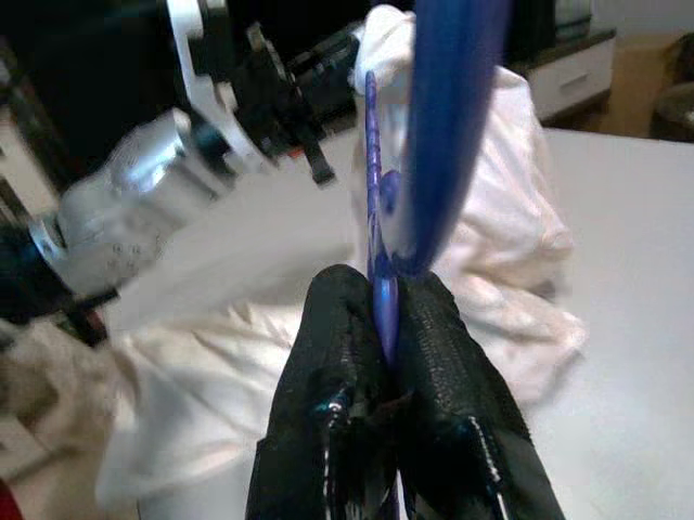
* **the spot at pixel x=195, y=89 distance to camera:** 10 in
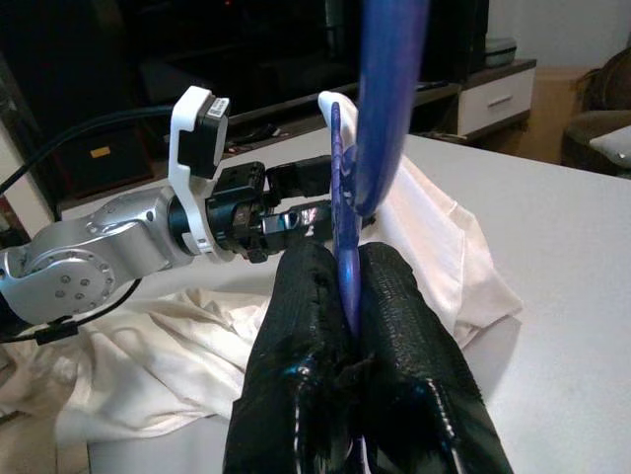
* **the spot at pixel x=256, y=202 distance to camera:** 11 in
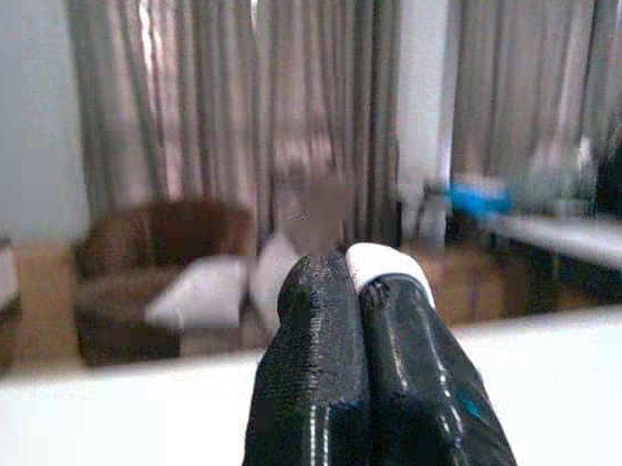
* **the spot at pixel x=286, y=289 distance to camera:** 3 in
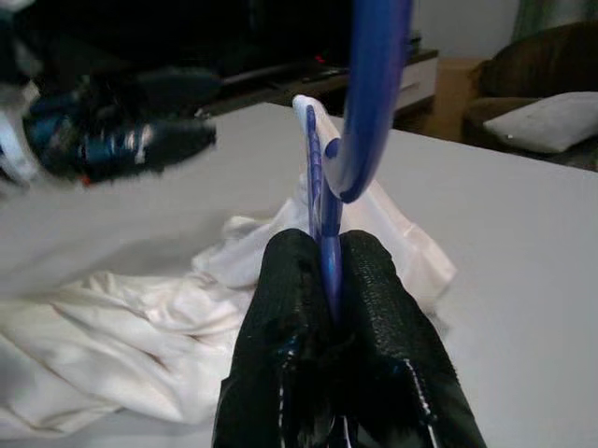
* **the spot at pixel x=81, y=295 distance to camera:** 14 in
